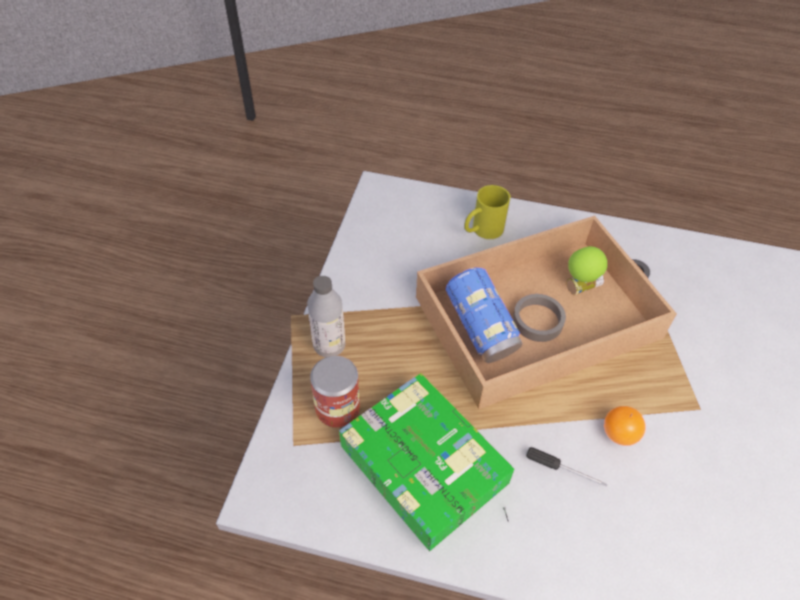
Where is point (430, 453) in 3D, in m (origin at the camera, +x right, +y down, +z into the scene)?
(0.046, 0.233, 1.050)

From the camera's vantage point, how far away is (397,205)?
1460 mm

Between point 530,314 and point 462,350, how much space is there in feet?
0.668

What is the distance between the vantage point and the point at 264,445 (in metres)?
1.116

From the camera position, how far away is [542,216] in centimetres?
144.9

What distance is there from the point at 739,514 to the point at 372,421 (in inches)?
22.92

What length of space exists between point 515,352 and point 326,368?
1.169 ft

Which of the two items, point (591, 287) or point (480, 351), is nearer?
point (480, 351)

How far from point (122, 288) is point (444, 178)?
1.233m

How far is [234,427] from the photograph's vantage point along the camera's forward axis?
6.551 ft

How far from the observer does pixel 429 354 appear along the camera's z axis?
4.034 ft

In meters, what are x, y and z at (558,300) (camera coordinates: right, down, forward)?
(0.300, 0.001, 1.307)

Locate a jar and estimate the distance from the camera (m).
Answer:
(484, 315), 1.153 m

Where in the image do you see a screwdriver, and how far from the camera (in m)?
[554,463], 1.086 m

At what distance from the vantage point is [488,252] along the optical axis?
1.282 m

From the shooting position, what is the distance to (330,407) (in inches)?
42.53

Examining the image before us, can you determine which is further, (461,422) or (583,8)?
(583,8)

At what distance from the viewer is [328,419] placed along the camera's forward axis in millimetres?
1114

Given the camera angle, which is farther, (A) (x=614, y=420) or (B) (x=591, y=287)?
(B) (x=591, y=287)
